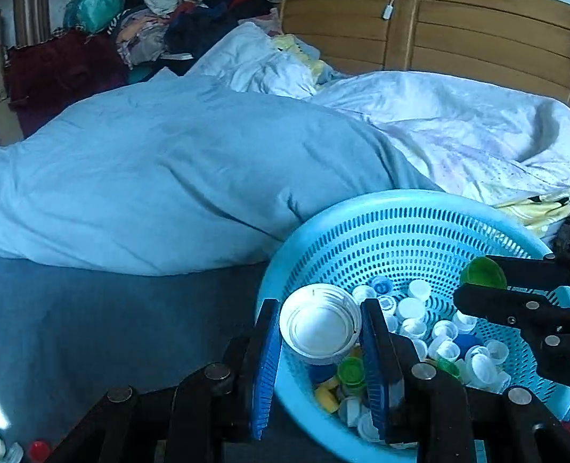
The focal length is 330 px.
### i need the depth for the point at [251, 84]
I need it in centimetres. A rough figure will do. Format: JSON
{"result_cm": 100}

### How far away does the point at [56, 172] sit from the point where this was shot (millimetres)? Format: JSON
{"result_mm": 691}

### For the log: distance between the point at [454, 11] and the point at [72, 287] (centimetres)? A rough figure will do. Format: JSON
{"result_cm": 128}

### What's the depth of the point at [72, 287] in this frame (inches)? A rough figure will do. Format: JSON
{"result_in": 19}

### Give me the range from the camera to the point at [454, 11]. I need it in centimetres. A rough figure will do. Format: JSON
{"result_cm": 80}

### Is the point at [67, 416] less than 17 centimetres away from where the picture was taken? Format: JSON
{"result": false}

